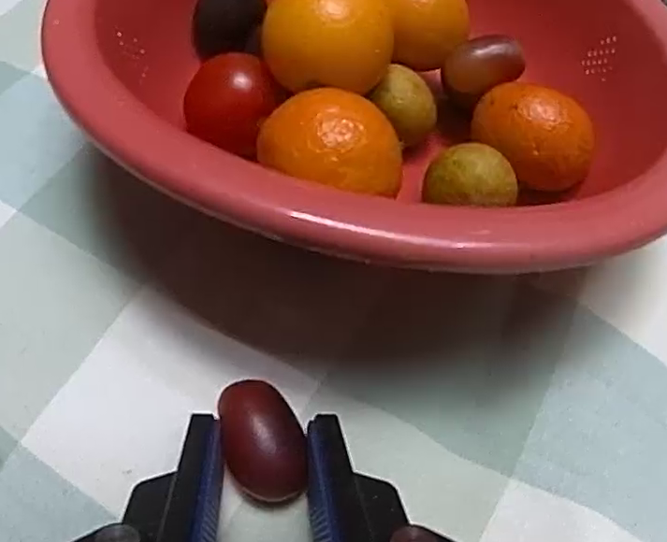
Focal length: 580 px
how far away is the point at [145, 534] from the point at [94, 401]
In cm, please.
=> 6.1 cm
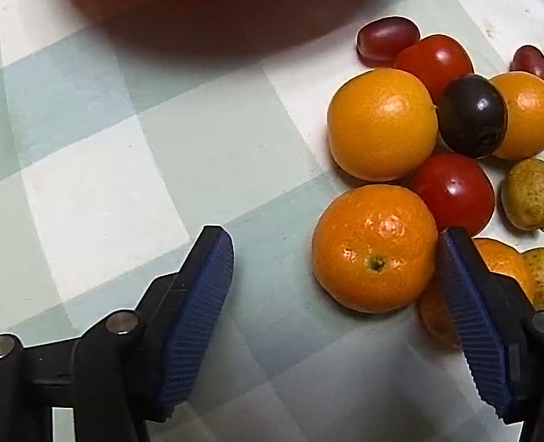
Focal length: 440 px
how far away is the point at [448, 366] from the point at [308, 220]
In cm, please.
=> 7.3 cm
